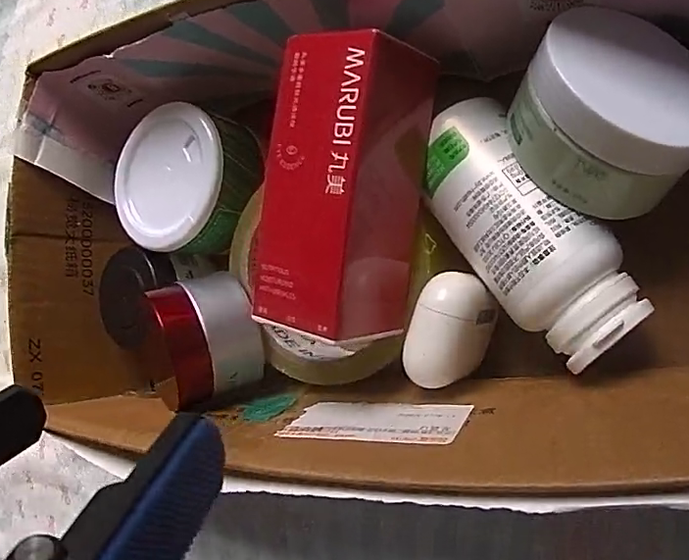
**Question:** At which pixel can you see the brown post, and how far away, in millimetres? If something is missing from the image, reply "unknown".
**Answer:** unknown

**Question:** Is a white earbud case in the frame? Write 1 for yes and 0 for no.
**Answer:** 1

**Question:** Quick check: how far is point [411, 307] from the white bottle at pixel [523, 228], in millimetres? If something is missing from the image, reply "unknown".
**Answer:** About 52 mm

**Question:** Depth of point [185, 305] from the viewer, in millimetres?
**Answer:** About 242 mm

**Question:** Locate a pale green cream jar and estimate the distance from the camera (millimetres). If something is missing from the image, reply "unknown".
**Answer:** [612, 115], 163 mm

